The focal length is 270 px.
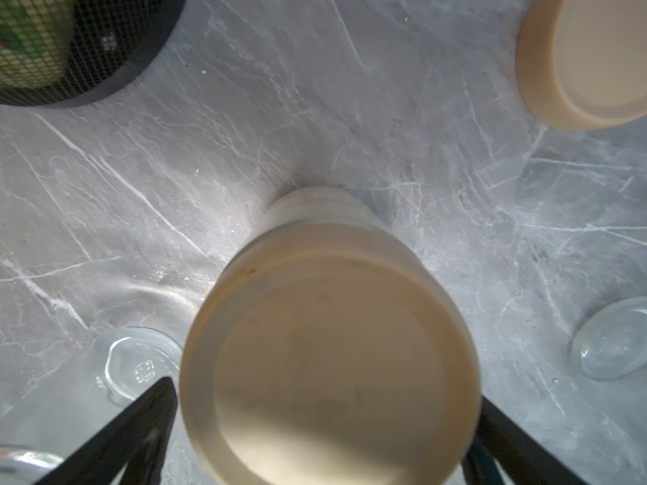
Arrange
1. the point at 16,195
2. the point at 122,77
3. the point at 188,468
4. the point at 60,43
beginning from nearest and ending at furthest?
the point at 60,43 < the point at 122,77 < the point at 16,195 < the point at 188,468

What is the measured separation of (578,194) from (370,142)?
0.14 m

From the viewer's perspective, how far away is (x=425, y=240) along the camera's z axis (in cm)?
18.5

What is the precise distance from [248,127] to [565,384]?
29.6 cm

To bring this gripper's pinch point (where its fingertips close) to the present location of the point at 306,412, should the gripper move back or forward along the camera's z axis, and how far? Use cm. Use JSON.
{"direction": "back", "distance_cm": 2.3}

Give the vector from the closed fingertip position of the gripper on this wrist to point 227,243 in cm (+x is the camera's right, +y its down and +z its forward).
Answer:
(-6.1, -4.8, 8.4)

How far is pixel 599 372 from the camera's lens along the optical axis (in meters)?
0.22

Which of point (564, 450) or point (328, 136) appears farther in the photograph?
point (564, 450)

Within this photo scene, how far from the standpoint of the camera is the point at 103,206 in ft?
0.56

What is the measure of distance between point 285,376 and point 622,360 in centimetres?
27.8

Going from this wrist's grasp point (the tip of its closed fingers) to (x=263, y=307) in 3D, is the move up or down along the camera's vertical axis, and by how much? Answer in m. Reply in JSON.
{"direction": "up", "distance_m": 0.034}

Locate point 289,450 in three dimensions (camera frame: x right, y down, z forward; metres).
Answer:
(-0.009, 0.053, 0.075)

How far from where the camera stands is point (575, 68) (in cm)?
14.3

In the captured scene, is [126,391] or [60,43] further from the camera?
[126,391]

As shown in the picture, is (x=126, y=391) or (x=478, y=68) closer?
(x=478, y=68)

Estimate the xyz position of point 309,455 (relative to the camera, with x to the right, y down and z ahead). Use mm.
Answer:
(-4, 54, 75)

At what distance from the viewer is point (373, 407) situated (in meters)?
0.07

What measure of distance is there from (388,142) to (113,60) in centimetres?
15.8

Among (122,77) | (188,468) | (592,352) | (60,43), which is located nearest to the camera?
(60,43)

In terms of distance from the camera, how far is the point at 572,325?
21.0 cm

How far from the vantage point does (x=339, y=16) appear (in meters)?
0.15

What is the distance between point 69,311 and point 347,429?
0.22 meters

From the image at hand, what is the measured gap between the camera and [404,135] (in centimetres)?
16.5

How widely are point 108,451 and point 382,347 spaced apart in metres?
0.07

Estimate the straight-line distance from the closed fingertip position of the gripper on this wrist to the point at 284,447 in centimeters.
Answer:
2.3

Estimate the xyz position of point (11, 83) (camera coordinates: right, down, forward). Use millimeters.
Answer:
(-154, -73, 125)

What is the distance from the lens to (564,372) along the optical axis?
22.2cm
